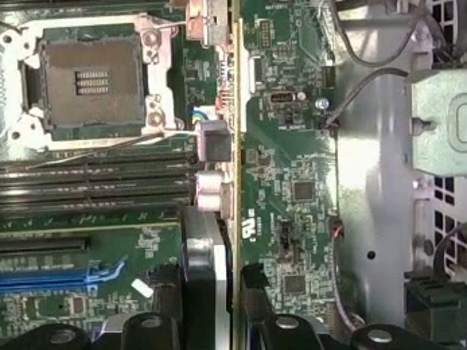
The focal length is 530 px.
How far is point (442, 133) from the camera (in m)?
0.240
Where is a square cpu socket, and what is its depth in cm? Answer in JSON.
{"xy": [93, 78], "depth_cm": 31.0}
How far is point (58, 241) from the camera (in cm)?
31.7
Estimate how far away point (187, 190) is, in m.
0.316
